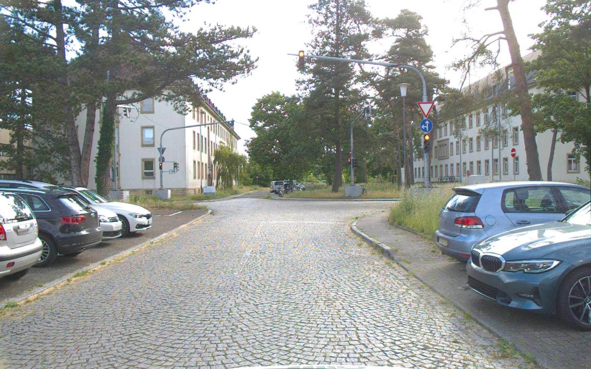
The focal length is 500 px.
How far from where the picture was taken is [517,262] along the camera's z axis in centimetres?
545

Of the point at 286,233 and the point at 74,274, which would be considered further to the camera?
the point at 286,233

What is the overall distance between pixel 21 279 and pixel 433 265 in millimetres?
7216

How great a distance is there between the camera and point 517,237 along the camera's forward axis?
6.03m

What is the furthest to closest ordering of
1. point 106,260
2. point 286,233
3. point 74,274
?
point 286,233, point 106,260, point 74,274

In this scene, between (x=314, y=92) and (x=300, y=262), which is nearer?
(x=300, y=262)

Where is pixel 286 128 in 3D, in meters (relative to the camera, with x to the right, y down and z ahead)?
(-1.79, -6.27, 62.04)

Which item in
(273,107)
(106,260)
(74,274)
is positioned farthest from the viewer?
(273,107)

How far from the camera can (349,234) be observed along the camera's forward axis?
1517 cm

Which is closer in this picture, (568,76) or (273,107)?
(568,76)

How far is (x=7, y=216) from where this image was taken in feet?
26.7

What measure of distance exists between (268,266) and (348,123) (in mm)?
41233

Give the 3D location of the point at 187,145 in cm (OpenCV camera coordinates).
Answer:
(-1282, -393, 5657)

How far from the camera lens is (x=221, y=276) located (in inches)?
327

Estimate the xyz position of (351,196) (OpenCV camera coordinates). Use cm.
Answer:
(457, 126, 4462)

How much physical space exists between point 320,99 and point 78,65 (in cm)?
2852

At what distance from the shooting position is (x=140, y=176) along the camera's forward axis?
55471 mm

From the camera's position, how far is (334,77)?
47.5 m

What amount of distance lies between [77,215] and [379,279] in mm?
6025

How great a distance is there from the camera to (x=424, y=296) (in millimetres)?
7019

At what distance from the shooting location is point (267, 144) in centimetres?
6230

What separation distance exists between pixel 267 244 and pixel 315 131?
36313mm

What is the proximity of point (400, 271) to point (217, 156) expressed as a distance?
66909 mm
